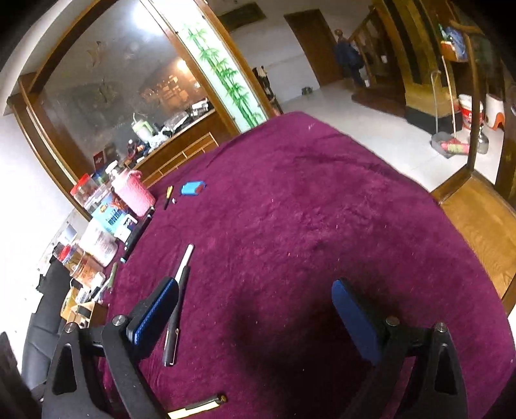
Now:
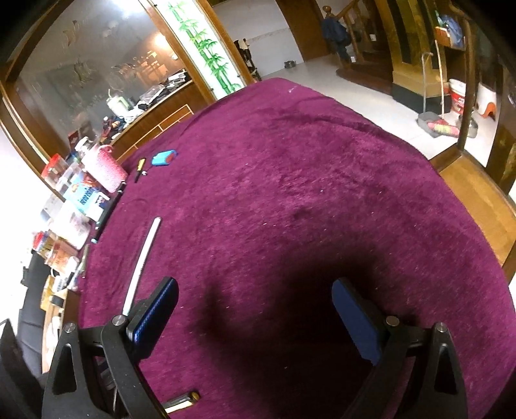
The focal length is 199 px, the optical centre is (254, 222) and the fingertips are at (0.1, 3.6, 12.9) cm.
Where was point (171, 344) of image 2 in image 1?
[203, 354]
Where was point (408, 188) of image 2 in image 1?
[408, 221]
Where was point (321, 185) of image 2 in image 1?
[336, 222]
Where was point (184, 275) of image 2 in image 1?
[218, 296]
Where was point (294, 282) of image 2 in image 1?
[313, 302]
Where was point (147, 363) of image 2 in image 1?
[178, 370]
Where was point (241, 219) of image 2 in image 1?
[268, 250]
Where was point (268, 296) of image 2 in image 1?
[290, 314]
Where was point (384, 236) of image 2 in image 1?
[386, 263]
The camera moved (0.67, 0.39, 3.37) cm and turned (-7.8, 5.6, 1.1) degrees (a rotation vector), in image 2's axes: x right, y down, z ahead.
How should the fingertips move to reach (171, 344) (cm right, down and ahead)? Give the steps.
Same point in image 1: (203, 354)
Lens distortion: too large to triangulate
Depth by eye ≈ 13.5 cm
Right of the camera ≈ -7.1 cm
Down from the camera ≈ 10.5 cm
From the fingertips = (right, down, depth) - fingertips = (-7.1, 10.5, 13.5) - (0.1, 3.6, 12.9) = (-7.2, 6.9, 0.6) cm
Between the fingers? no
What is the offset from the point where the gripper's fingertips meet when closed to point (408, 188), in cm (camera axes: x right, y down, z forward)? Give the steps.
Same point in image 1: (408, 221)
Lens distortion: too large to triangulate
Depth by eye ≈ 12.0 cm
Right of the camera ≈ 12.1 cm
Down from the camera ≈ -2.7 cm
From the fingertips = (right, down, depth) - fingertips = (12.1, -2.7, 12.0) - (0.1, 3.6, 12.9) = (12.0, -6.3, -0.9) cm
Between the fingers? no
